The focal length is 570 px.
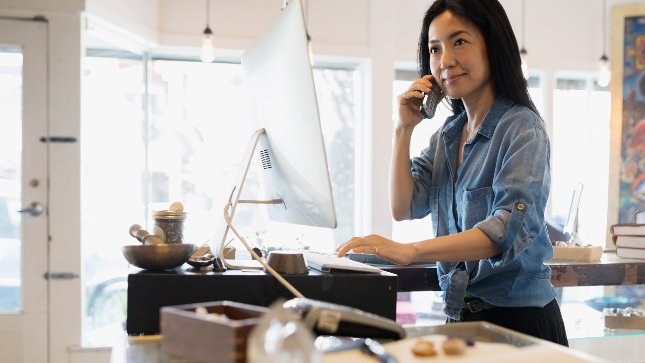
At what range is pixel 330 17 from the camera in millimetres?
4605

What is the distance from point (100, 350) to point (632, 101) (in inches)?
185

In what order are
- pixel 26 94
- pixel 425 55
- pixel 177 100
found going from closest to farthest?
pixel 425 55
pixel 26 94
pixel 177 100

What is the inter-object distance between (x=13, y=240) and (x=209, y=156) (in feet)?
5.47

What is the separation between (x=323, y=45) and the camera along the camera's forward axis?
180 inches

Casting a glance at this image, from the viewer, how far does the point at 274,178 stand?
4.33ft

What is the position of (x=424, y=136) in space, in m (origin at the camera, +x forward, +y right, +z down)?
(4.94, 0.88, -0.39)

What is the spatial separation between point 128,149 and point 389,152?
78.8 inches

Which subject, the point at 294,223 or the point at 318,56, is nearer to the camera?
the point at 294,223

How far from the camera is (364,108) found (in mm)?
4758

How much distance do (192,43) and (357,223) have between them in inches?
77.0

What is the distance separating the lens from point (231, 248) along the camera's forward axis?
142 centimetres

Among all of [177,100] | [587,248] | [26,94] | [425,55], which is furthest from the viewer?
[177,100]

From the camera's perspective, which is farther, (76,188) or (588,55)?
(588,55)

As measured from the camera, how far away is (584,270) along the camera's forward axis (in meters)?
1.92

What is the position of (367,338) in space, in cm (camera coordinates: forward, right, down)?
(81, 6, 22)

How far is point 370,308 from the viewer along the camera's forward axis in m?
1.07

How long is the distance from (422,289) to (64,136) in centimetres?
255

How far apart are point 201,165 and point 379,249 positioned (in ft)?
12.1

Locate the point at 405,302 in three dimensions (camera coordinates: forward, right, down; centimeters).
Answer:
(436, 63, 92)

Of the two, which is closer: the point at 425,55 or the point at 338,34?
the point at 425,55

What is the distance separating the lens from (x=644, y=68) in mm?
5008

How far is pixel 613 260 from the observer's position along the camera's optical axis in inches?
84.4
